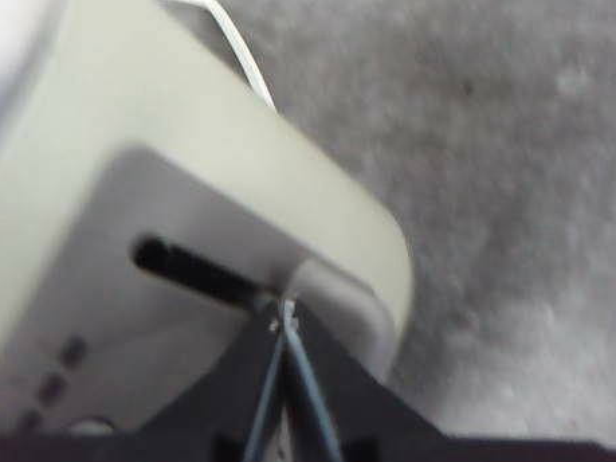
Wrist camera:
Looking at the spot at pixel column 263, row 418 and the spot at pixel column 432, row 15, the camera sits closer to the spot at pixel column 263, row 418.
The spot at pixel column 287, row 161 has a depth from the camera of 14.8 cm.
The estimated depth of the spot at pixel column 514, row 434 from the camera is 19.8 cm.
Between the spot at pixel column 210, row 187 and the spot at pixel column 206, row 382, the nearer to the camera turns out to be the spot at pixel column 206, row 382.
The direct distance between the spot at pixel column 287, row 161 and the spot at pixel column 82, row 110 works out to 6.0 cm.
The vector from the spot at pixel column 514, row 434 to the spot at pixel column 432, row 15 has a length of 18.1 cm.
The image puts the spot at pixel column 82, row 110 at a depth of 9.8 cm.
